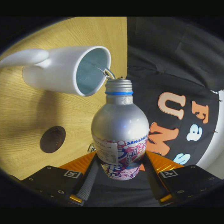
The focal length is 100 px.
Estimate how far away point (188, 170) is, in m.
0.06
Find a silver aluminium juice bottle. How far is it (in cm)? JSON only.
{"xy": [120, 130], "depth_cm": 9.2}
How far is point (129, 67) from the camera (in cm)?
82.9
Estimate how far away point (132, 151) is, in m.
0.10
